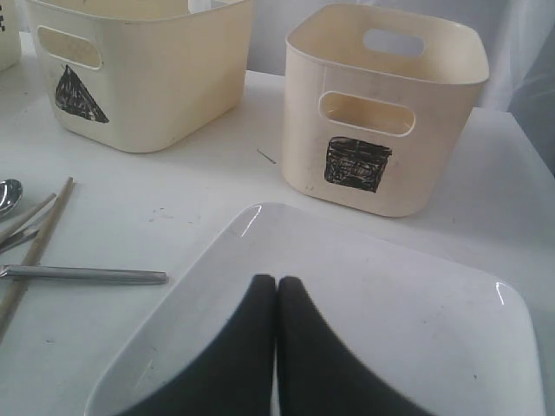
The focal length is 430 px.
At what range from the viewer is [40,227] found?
14.36 inches

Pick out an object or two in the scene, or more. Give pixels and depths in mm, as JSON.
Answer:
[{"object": "white square plate", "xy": [390, 303], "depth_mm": 333}]

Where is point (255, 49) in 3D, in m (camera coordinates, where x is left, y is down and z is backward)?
(0.038, -0.253, -0.770)

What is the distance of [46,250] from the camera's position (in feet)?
1.139

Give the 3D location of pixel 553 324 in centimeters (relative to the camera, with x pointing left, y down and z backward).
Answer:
(-21.4, 10.4, -33.3)

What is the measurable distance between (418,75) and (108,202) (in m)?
0.405

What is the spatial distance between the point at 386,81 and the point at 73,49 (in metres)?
0.323

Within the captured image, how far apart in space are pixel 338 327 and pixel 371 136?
0.161m

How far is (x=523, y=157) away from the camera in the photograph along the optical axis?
1.883 ft

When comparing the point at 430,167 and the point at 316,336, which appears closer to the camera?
the point at 316,336

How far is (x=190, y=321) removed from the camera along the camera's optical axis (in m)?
0.302

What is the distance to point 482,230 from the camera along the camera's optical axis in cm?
42.7

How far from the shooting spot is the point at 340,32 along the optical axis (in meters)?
0.545

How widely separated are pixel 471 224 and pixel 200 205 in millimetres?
272

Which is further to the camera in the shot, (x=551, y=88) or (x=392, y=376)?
(x=551, y=88)

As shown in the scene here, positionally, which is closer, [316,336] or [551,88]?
[316,336]

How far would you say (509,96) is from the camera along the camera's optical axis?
779mm

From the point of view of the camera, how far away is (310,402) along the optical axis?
0.203 feet
